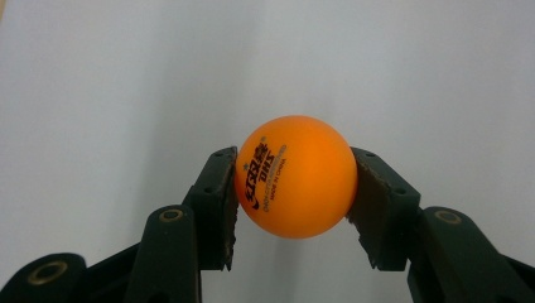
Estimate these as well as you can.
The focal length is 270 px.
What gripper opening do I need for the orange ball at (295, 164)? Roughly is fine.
About 0.04m across.
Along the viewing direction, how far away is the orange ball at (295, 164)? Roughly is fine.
0.07m from the camera.
